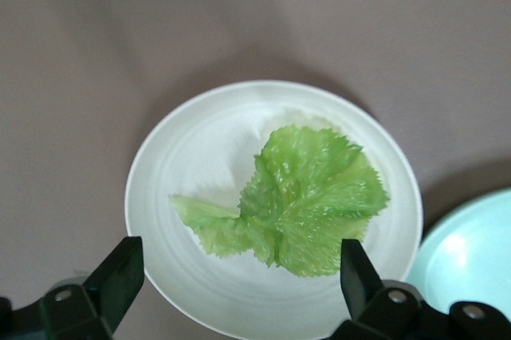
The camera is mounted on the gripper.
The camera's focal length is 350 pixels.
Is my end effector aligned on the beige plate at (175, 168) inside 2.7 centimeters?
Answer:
No
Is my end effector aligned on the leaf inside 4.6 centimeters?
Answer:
Yes
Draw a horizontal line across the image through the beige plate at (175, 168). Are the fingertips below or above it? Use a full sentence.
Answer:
The fingertips appear below the beige plate at (175, 168) in the image.
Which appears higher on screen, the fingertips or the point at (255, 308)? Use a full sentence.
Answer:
The fingertips are higher in the 2D image.
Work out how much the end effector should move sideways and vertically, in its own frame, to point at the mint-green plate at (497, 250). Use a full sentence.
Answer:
The sideways and vertical offset from the gripper's axis to the mint-green plate at (497, 250) is 19.7 centimeters to the right and 4.7 centimeters down.
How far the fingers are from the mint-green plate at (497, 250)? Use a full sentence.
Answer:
The gap from the gripper tips to the mint-green plate at (497, 250) is around 23.1 centimeters.
